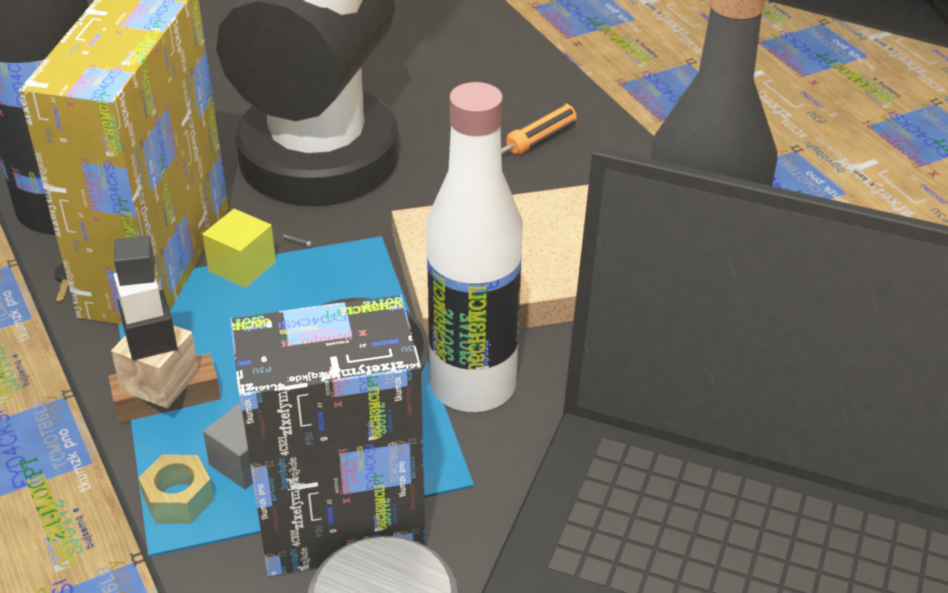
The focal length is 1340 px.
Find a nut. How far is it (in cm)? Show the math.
Pixel: (172, 476)
Edges: (169, 455), (184, 523)
Apparent size = √((184 - 169)² + (523 - 455)²) = 70 px
True size ≈ 4.5 cm
Depth = focal length × true size / apparent size = 1340 × 4.5 / 70 = 86.1 cm
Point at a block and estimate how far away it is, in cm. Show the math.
Pixel: (134, 260)
Edges: (131, 237), (136, 284)
Apparent size = √((136 - 131)² + (284 - 237)²) = 47 px
True size ≈ 2.9 cm
Depth = focal length × true size / apparent size = 1340 × 2.9 / 47 = 82.7 cm
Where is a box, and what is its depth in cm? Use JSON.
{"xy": [127, 144], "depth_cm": 85.7}
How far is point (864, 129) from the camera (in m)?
2.267
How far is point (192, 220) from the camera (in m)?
0.988
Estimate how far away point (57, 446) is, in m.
1.718
